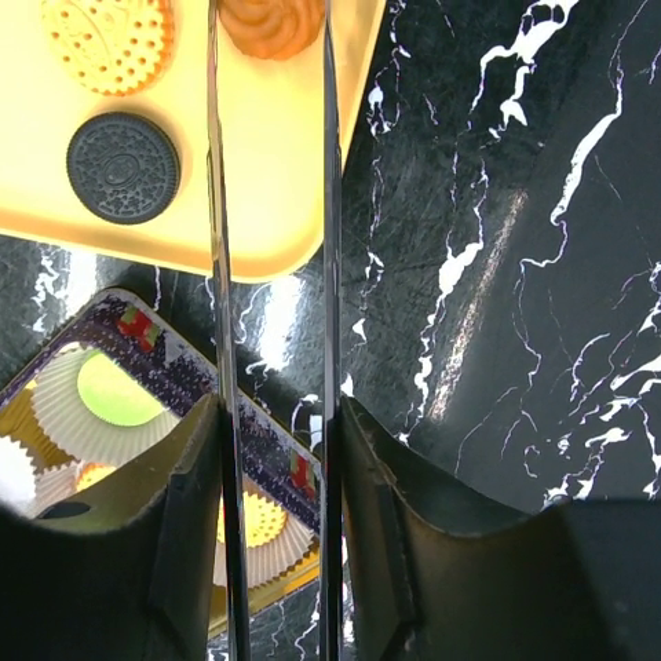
After rotating the image 180 degrees, would the black cookie at [123, 161] be shown higher than the orange cookie at [113, 44]?
1) no
2) yes
2
With y measured upward from the image's bottom edge, which of the orange cookie at [113, 44] or the black cookie at [123, 161] comes first when sorting by y descending?
1) the orange cookie
2) the black cookie
1
